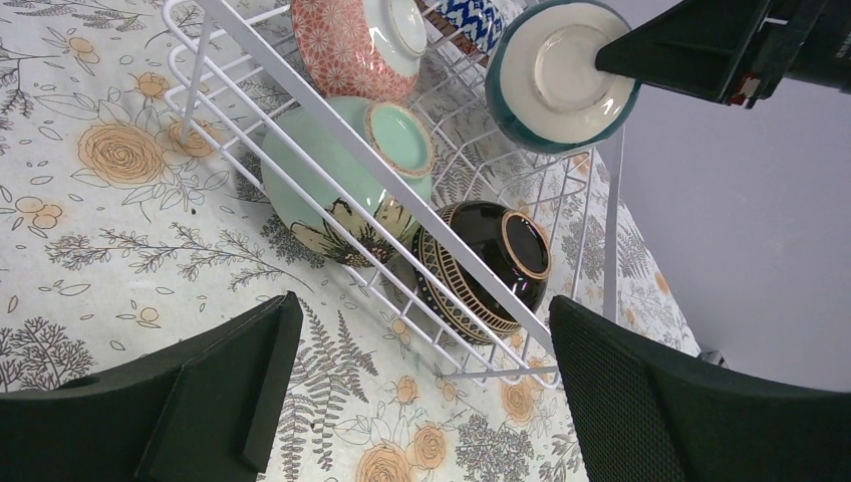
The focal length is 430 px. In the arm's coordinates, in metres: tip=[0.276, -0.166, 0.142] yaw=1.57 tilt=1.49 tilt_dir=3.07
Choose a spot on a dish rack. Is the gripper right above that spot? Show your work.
Dish rack: at (223, 24)
Where the gripper would land: (269, 385)
Gap right in the picture ≈ -0.088 m
Gap up in the picture ≈ 0.100 m
Picture right, in the arm's axes = (cos(yaw), sin(yaw)) = (cos(1.57), sin(1.57)) = (0.001, 1.000)
Picture up, in the arm's axes = (-sin(yaw), cos(yaw)) = (-1.000, 0.001)
Move = gap right * picture right + gap up * picture up = -0.088 * (0.001, 1.000) + 0.100 * (-1.000, 0.001) = (-0.100, -0.088) m
New position = tip + move = (0.276, -0.166) + (-0.100, -0.088) = (0.176, -0.254) m
Distance to move = sqrt((-0.100)^2 + (-0.088)^2) = 0.133 m
Lined up (within 0.02 m)? 0.133 >= 0.02, so no
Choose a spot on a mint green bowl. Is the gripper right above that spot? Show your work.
Mint green bowl: at (382, 121)
Where the gripper would land: (269, 385)
Gap right in the picture ≈ 0.004 m
Gap up in the picture ≈ 0.135 m
Picture right, in the arm's axes = (cos(yaw), sin(yaw)) = (cos(1.57), sin(1.57)) = (0.001, 1.000)
Picture up, in the arm's axes = (-sin(yaw), cos(yaw)) = (-1.000, 0.001)
Move = gap right * picture right + gap up * picture up = 0.004 * (0.001, 1.000) + 0.135 * (-1.000, 0.001) = (-0.135, 0.004) m
New position = tip + move = (0.276, -0.166) + (-0.135, 0.004) = (0.141, -0.162) m
Distance to move = sqrt((-0.135)^2 + 0.004^2) = 0.135 m
Lined up (within 0.02 m)? 0.135 >= 0.02, so no
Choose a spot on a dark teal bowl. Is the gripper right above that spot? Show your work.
Dark teal bowl: at (518, 133)
Where the gripper would land: (269, 385)
Gap right in the picture ≈ 0.114 m
Gap up in the picture ≈ 0.187 m
Picture right, in the arm's axes = (cos(yaw), sin(yaw)) = (cos(1.57), sin(1.57)) = (0.001, 1.000)
Picture up, in the arm's axes = (-sin(yaw), cos(yaw)) = (-1.000, 0.001)
Move = gap right * picture right + gap up * picture up = 0.114 * (0.001, 1.000) + 0.187 * (-1.000, 0.001) = (-0.187, 0.114) m
New position = tip + move = (0.276, -0.166) + (-0.187, 0.114) = (0.089, -0.052) m
Distance to move = sqrt((-0.187)^2 + 0.114^2) = 0.219 m
Lined up (within 0.02 m)? 0.219 >= 0.02, so no
